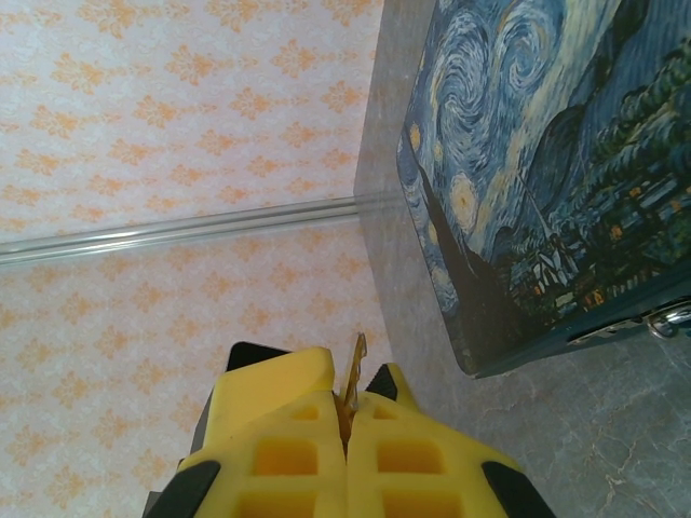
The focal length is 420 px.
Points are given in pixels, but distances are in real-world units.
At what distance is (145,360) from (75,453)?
0.165 meters

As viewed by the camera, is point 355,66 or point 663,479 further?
point 355,66

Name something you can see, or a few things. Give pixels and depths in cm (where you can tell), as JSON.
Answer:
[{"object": "small metal clasp", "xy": [667, 316], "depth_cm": 11.8}, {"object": "starry-night tin", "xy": [540, 162], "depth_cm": 11.3}, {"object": "key", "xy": [354, 365]}]

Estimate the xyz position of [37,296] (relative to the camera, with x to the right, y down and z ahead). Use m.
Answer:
(-0.557, 0.073, 0.745)

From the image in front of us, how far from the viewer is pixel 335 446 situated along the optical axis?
6.8cm

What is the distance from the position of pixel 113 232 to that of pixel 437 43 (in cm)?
77.4

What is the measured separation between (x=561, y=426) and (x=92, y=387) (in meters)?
0.718

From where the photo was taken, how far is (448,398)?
1.453 feet

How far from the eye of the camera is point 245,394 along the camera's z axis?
11.1 cm

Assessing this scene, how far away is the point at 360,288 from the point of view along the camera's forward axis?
796mm

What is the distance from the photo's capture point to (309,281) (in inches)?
31.30

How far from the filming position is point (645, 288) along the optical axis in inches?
3.43

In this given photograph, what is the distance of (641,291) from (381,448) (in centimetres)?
6.4

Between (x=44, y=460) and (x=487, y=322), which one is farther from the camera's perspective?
(x=44, y=460)

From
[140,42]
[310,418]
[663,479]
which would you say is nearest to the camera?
[310,418]

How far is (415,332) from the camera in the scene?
1.736 ft

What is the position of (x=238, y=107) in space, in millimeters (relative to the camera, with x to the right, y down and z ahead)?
(-152, -202, 573)

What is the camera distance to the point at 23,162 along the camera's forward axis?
58.5cm
